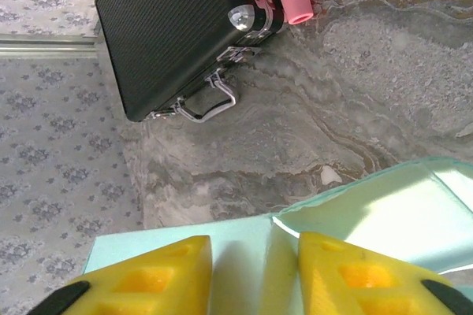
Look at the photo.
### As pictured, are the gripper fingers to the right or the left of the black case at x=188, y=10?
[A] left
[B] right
[B] right

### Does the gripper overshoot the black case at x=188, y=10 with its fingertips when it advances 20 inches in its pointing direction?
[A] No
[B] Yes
[B] Yes

